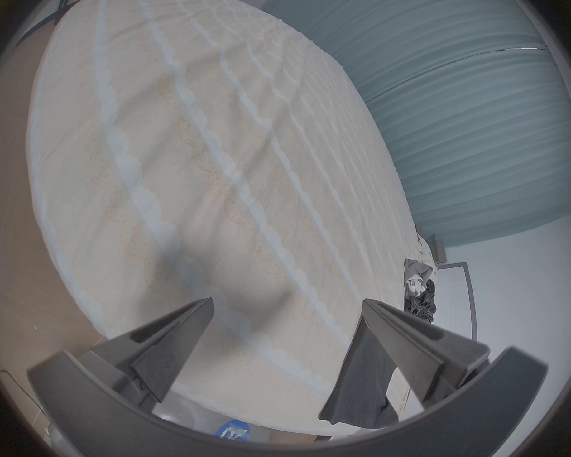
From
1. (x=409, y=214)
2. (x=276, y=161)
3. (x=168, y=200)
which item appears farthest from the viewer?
(x=409, y=214)

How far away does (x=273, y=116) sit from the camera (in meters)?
0.189

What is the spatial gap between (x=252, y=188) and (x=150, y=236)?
9.6cm

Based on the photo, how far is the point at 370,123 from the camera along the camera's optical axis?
2.467ft

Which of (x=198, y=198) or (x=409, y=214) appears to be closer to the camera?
(x=198, y=198)

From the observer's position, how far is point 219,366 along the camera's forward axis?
99 millimetres

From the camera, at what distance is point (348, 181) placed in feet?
1.015

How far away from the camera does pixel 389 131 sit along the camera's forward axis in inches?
45.04

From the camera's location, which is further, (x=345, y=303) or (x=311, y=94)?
(x=311, y=94)

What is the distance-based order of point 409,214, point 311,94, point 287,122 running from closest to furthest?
point 287,122
point 311,94
point 409,214

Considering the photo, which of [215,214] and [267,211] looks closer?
[215,214]

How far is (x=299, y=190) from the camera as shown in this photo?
0.197 meters

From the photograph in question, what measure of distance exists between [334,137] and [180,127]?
0.304 metres

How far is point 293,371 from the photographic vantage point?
14.0 cm

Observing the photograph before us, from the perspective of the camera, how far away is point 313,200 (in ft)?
0.702

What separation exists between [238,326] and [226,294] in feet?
0.097

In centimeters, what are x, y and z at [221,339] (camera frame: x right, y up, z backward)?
(-4.9, -8.5, -10.5)

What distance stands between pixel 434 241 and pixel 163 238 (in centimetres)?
219.0

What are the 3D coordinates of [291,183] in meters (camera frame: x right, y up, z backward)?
(0.007, 0.053, -0.189)

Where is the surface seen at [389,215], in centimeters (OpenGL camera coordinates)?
(36.4, 4.3, -51.0)

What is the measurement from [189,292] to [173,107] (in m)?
0.156

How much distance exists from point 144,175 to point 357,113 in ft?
2.605

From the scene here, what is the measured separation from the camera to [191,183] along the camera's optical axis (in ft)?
0.366
